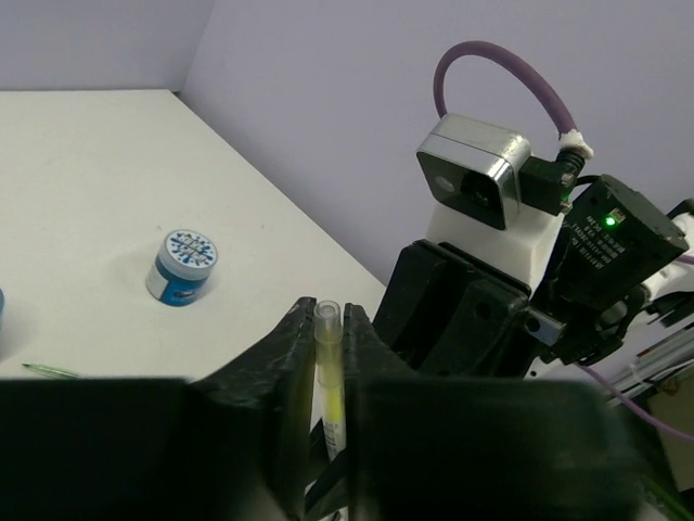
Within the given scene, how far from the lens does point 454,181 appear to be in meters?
0.179

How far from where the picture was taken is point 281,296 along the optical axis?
2.056 feet

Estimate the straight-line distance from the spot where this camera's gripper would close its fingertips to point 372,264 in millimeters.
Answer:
699

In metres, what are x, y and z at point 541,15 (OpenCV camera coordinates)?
(0.273, -0.349, 0.591)

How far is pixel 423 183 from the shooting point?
2.454ft

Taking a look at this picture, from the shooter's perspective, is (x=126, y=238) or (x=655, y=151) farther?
(x=655, y=151)

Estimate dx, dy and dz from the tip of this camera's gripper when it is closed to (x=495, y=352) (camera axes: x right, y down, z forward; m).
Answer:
(0.066, 0.019, 0.023)

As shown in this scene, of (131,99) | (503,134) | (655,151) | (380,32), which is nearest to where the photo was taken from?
(503,134)

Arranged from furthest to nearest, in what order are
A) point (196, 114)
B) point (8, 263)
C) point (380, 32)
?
point (196, 114)
point (380, 32)
point (8, 263)

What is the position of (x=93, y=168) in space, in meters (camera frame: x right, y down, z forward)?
(-0.353, -0.133, 0.589)

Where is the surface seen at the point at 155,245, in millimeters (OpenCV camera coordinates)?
(-251, -24, 557)

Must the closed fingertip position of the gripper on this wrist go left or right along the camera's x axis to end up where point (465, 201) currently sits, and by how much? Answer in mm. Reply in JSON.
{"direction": "right", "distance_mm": 58}

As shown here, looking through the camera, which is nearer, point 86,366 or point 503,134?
point 503,134

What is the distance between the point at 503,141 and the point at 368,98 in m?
0.618

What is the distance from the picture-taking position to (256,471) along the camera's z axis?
0.205 ft

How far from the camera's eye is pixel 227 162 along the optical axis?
79.0 centimetres

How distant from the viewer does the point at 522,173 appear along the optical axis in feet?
0.537

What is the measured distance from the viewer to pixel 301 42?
74.4 centimetres

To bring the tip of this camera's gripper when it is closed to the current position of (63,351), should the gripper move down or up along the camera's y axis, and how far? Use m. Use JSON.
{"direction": "down", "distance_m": 0.066}

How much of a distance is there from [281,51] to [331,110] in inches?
5.47

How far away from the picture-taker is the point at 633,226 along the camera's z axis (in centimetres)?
20.5

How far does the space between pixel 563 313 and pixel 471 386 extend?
253 mm

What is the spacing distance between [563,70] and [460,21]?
0.549ft

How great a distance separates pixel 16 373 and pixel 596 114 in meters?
0.758

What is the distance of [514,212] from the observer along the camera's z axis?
0.178 m

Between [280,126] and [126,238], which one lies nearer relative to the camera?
[126,238]

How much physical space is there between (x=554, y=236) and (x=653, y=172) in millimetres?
557
